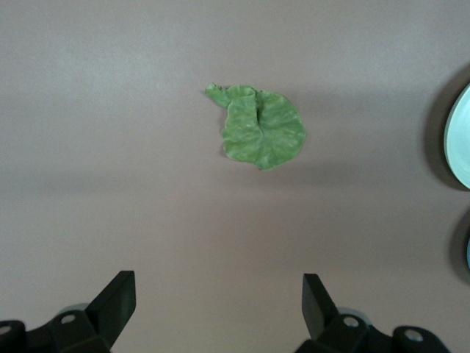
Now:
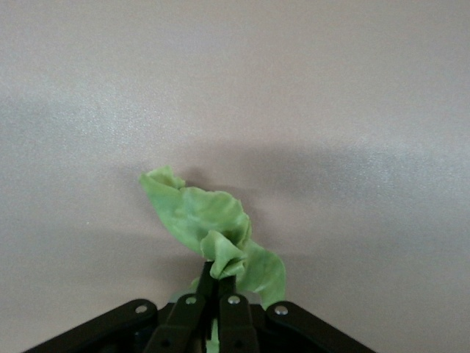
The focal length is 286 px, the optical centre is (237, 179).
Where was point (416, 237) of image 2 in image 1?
[367, 78]
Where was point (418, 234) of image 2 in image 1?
[368, 76]
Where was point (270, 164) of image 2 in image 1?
[290, 50]
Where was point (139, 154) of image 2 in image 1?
[227, 55]
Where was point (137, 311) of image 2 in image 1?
on the gripper
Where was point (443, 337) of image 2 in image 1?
[385, 128]
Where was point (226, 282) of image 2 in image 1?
on the gripper
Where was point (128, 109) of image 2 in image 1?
[219, 33]
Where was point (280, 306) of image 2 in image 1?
on the gripper
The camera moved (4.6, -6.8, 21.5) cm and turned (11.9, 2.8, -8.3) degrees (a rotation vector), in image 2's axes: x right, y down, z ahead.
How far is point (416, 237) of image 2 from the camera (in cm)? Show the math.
Same point in image 1: (367, 78)
Lens distortion: small
With the camera's turn undone = (367, 78) rotated by (-11.9, -2.8, 8.3) degrees = (354, 160)
Shift in y = 160 − 237 = -77 px
Pixels from centre = 160 − 179 = -19 px
Depth = (focal length × move down − pixels from centre × move ahead) ÷ shift = (286 × (-6.8) − (-19) × 21.5) ÷ (-77) = (-1944.8 − (-408.5)) ÷ (-77) = -1536.3 ÷ (-77) = 20.0 cm
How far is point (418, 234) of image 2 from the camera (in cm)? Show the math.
Same point in image 1: (368, 76)
Lens distortion: small
With the camera's turn undone = (368, 76) rotated by (-11.9, -2.8, 8.3) degrees = (355, 158)
Shift in y = 158 − 234 = -76 px
Pixels from centre = 158 − 179 = -21 px
Depth = (focal length × move down − pixels from centre × move ahead) ÷ shift = (286 × (-6.8) − (-21) × 21.5) ÷ (-76) = (-1944.8 − (-451.5)) ÷ (-76) = -1493.3 ÷ (-76) = 19.6 cm
